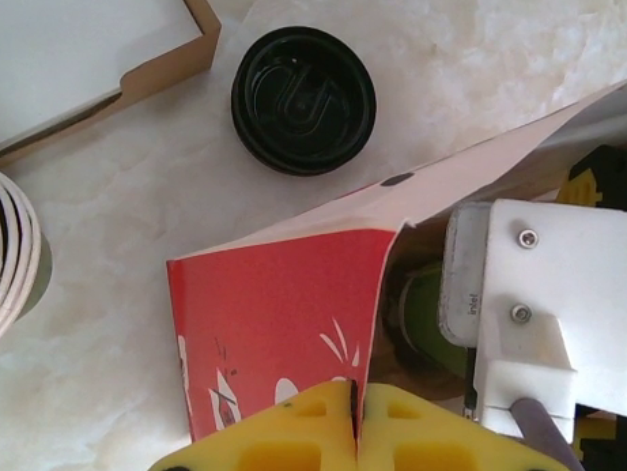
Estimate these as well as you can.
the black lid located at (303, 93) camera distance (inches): 13.5
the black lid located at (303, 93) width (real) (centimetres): 9.0
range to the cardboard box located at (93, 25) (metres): 0.294
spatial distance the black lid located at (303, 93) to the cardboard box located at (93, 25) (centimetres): 12.5
